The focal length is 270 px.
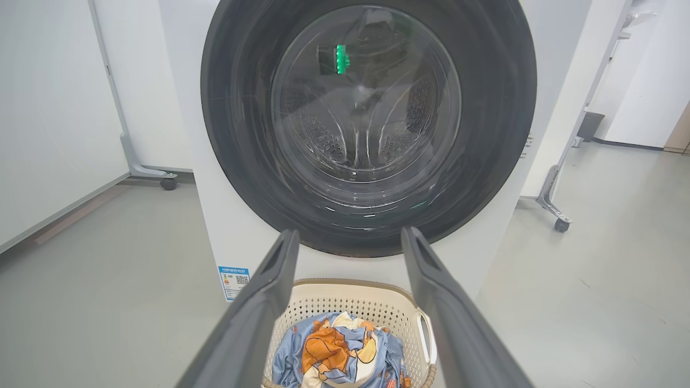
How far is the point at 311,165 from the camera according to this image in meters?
0.44

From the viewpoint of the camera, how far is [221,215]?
448mm

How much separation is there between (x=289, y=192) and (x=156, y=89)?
2.011ft

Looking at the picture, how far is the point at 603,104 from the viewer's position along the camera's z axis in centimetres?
236.6

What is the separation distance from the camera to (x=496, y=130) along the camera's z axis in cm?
35.5

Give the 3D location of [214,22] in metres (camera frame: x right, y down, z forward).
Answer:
(-0.150, -0.185, 0.300)

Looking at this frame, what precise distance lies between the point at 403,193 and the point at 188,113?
1.090 ft

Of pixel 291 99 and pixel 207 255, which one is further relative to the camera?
pixel 207 255

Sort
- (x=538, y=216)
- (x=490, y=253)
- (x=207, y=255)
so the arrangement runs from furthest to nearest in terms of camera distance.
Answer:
(x=538, y=216) > (x=207, y=255) > (x=490, y=253)

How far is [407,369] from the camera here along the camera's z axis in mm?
422

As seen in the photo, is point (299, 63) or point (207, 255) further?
point (207, 255)

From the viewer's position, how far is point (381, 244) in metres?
0.43

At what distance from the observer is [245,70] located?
1.093 feet

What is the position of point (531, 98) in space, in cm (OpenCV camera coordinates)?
(22.7, -10.5, 32.3)

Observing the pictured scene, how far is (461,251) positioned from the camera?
0.47 meters

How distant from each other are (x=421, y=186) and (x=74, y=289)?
28.89 inches

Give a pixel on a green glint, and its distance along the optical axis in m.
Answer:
(340, 58), 0.369 m

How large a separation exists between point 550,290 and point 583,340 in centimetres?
14.6
